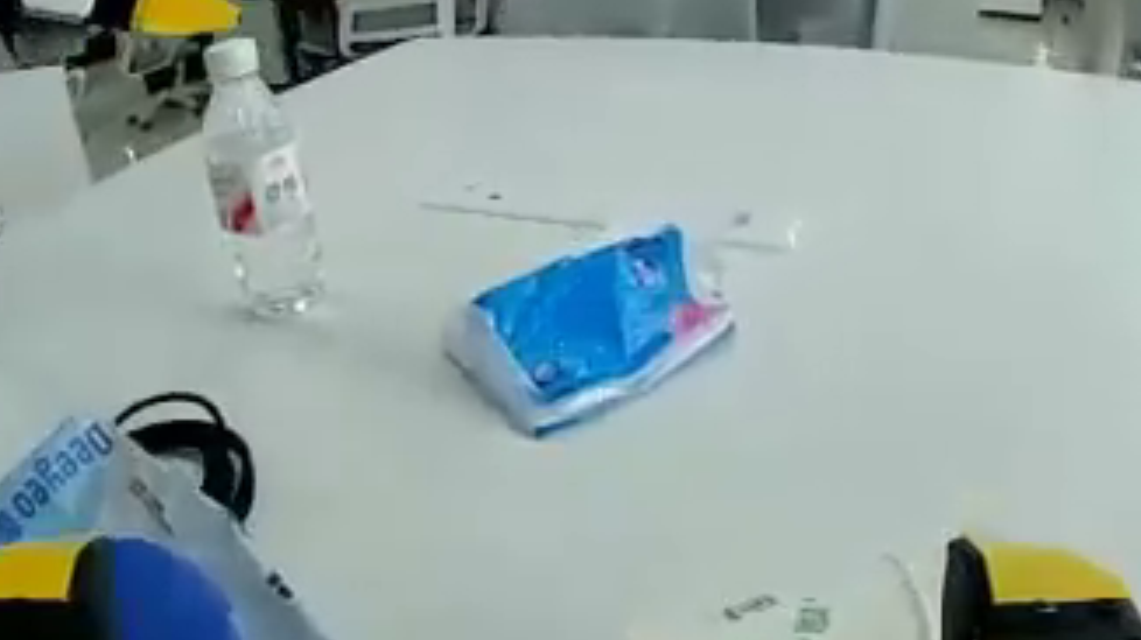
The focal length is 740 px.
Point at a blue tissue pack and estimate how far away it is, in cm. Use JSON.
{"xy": [572, 337], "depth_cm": 38.6}
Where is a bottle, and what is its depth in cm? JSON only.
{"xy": [260, 197], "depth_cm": 43.6}
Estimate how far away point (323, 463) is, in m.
0.35
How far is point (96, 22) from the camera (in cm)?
29.3
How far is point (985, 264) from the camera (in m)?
0.43
